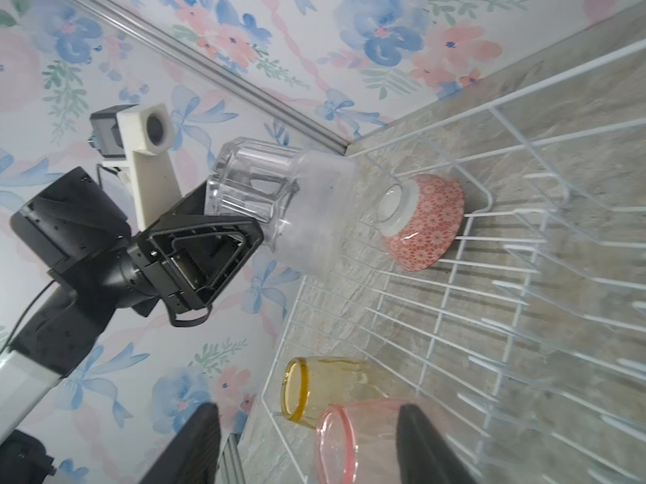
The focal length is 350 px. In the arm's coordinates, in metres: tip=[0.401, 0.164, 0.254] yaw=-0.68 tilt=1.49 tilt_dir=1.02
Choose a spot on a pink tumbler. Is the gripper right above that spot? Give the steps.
Pink tumbler: pixel (363, 451)
Where the gripper would land: below the picture
Gap right in the picture ≈ -0.139 m
Gap up in the picture ≈ 0.074 m
Picture right, in the arm's axes = (cos(yaw), sin(yaw)) = (cos(-0.68), sin(-0.68)) = (0.778, -0.629)
Picture up, in the arm's axes = (-sin(yaw), cos(yaw)) = (0.629, 0.778)
Move = gap right × picture right + gap up × picture up = -0.139 × (0.778, -0.629) + 0.074 × (0.629, 0.778) = (-0.062, 0.145) m
Target = tip + move = (0.401, 0.164) + (-0.062, 0.145) = (0.339, 0.309) m
Distance to move = √((-0.062)² + 0.145²) = 0.158 m
Lined up (within 0.02 m)? 0.158 ≥ 0.02, so no
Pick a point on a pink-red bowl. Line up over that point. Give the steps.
Pink-red bowl: pixel (423, 221)
Where the gripper would land: below the picture
Gap right in the picture ≈ -0.036 m
Gap up in the picture ≈ 0.259 m
Picture right, in the arm's axes = (cos(yaw), sin(yaw)) = (cos(-0.68), sin(-0.68)) = (0.778, -0.629)
Picture up, in the arm's axes = (-sin(yaw), cos(yaw)) = (0.629, 0.778)
Move = gap right × picture right + gap up × picture up = -0.036 × (0.778, -0.629) + 0.259 × (0.629, 0.778) = (0.135, 0.224) m
Target = tip + move = (0.401, 0.164) + (0.135, 0.224) = (0.536, 0.388) m
Distance to move = √(0.135² + 0.224²) = 0.262 m
Lined up to begin with (within 0.02 m)? 0.262 ≥ 0.02, so no
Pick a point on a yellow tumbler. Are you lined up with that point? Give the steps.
Yellow tumbler: pixel (326, 386)
Where the gripper would land: below the picture
Gap right in the picture ≈ -0.207 m
Gap up in the picture ≈ 0.163 m
Picture right, in the arm's axes = (cos(yaw), sin(yaw)) = (cos(-0.68), sin(-0.68)) = (0.778, -0.629)
Picture up, in the arm's axes = (-sin(yaw), cos(yaw)) = (0.629, 0.778)
Move = gap right × picture right + gap up × picture up = -0.207 × (0.778, -0.629) + 0.163 × (0.629, 0.778) = (-0.059, 0.257) m
Target = tip + move = (0.401, 0.164) + (-0.059, 0.257) = (0.342, 0.421) m
Distance to move = √((-0.059)² + 0.257²) = 0.264 m
Lined up (within 0.02 m)? 0.264 ≥ 0.02, so no
